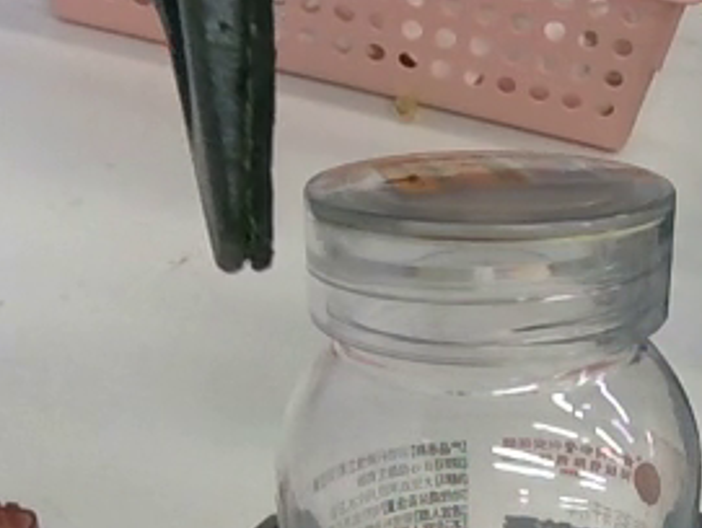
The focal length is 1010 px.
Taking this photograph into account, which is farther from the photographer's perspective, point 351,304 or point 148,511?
point 148,511

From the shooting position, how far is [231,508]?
0.310m

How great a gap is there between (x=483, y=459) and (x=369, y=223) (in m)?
0.024

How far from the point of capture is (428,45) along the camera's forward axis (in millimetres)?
451

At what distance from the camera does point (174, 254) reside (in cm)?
39.0

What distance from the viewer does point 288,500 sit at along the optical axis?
11.0 cm

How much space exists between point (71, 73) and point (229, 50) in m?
0.396

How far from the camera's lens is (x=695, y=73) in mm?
529

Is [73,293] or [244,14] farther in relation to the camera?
[73,293]

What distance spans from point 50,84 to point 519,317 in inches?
15.77

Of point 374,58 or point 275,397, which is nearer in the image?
point 275,397

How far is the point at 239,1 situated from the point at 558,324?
3.9 centimetres

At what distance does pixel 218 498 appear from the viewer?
12.31 inches

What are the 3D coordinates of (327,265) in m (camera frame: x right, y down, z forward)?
(-0.002, 0.000, 0.100)

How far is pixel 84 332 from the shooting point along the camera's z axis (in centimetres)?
35.8

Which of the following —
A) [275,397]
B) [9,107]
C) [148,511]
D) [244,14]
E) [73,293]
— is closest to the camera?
[244,14]

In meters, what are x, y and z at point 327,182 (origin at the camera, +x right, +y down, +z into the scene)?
(-0.002, -0.008, 0.106)

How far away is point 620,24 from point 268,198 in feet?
1.165

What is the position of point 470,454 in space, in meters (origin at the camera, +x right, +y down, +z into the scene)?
(0.011, 0.018, 0.095)

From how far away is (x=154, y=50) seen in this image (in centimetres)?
48.6

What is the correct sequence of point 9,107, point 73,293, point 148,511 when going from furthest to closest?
point 9,107, point 73,293, point 148,511

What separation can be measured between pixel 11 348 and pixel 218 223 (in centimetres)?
27.4

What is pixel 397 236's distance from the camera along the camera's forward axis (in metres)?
0.092
